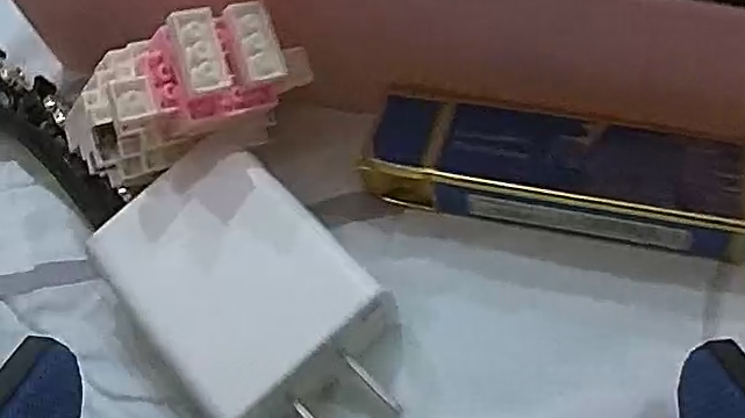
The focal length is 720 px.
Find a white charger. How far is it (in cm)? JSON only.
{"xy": [223, 268], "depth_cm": 12.8}
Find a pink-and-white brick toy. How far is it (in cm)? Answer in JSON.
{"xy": [210, 74], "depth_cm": 12.7}
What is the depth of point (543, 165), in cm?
13.6
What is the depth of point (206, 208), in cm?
13.5
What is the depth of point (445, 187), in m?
0.14
